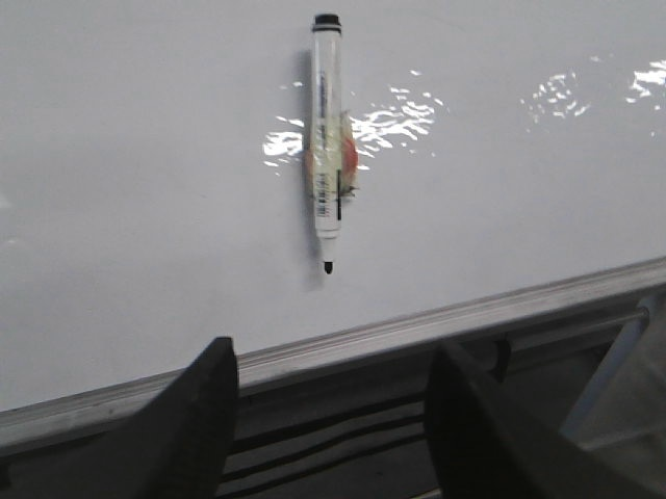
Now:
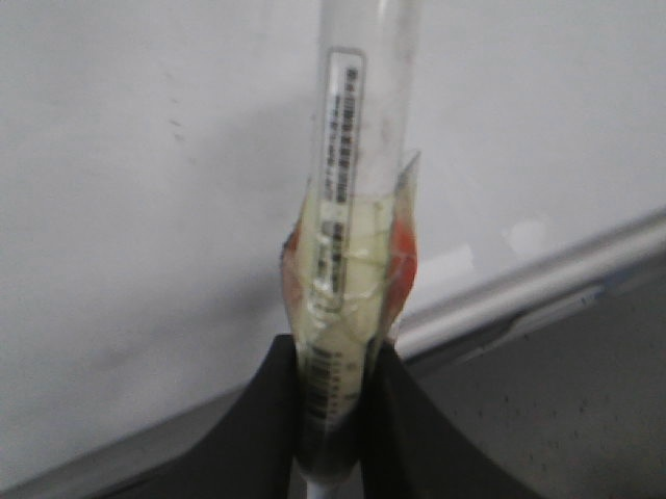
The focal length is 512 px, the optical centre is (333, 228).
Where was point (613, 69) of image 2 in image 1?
[531, 177]
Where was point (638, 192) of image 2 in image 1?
[551, 259]
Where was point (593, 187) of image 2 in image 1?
[523, 247]
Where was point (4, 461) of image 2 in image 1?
[129, 346]
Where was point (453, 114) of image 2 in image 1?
[444, 181]
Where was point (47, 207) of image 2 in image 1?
[230, 178]
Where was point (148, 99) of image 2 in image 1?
[297, 135]
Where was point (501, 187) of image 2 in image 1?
[468, 232]
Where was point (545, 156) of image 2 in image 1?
[494, 219]
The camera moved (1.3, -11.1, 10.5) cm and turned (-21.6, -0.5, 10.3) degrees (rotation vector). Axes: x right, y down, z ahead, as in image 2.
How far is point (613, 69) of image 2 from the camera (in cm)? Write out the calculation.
In image 1: (531, 177)
Lens distortion: small
Without the rotation = (531, 177) rotated by (21.6, 0.5, -10.3) degrees = (530, -78)
Parallax in y = -78 − 69 = -147 px
Pixels from centre = -78 − 228 = -306 px
Depth = (focal length × move down − pixels from centre × move ahead) / parallax = (512 × (-11.1) − (-306) × 10.5) / (-147) = (-5683.2 − (-3213)) / (-147) = -2470.2 / (-147) = 16.8 cm
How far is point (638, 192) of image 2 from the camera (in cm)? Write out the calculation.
In image 1: (551, 259)
Lens distortion: small
Without the rotation = (551, 259) rotated by (21.6, 0.5, -10.3) degrees = (555, 17)
Parallax in y = 17 − 192 = -175 px
Pixels from centre = 17 − 228 = -211 px
Depth = (focal length × move down − pixels from centre × move ahead) / parallax = (512 × (-11.1) − (-211) × 10.5) / (-175) = (-5683.2 − (-2215.5)) / (-175) = -3467.7 / (-175) = 19.8 cm
